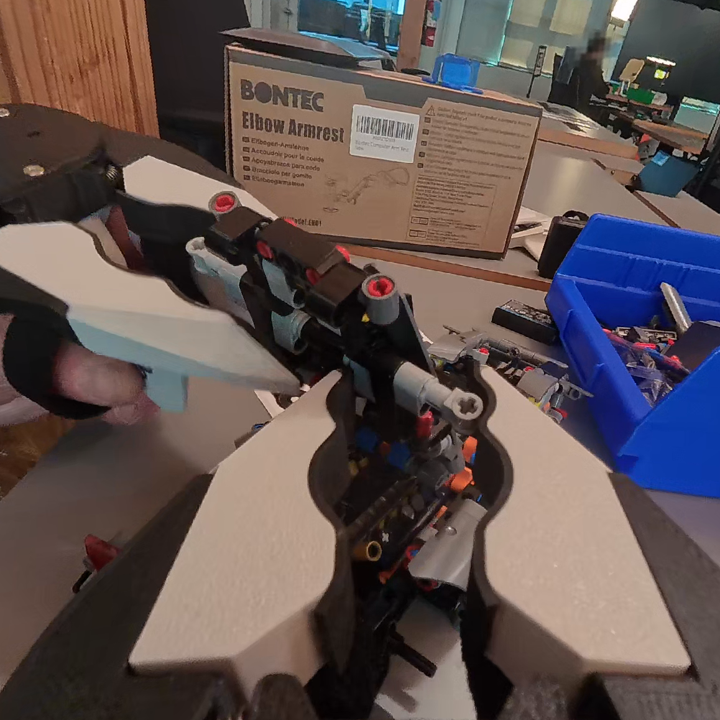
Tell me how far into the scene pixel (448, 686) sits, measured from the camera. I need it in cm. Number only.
17.2
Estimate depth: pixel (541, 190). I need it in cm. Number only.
91.9
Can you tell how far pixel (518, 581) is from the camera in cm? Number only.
6.7
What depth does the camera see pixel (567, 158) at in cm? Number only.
132.9
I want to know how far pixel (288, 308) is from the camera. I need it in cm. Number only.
14.0
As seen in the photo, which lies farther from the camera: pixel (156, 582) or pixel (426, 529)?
pixel (426, 529)
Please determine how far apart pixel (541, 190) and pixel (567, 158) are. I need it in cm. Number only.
51.4
